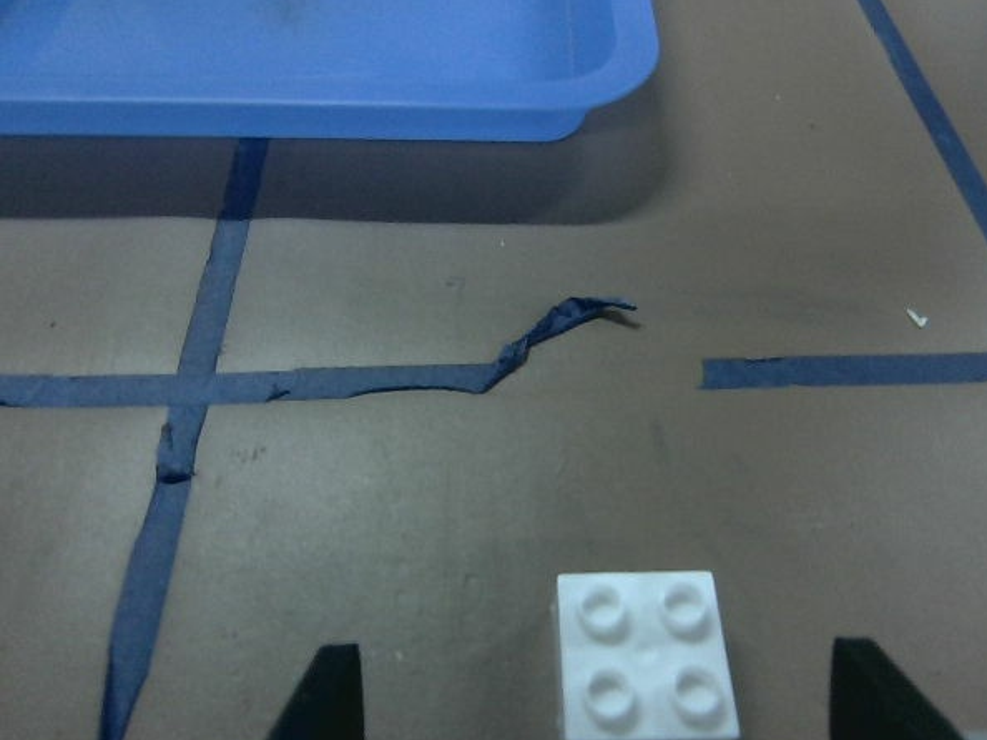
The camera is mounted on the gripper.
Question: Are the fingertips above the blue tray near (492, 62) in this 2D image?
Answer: no

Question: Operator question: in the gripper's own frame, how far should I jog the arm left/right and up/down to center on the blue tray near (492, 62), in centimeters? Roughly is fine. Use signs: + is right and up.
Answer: [-3, 16]

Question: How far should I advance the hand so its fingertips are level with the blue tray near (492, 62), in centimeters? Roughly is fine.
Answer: 15

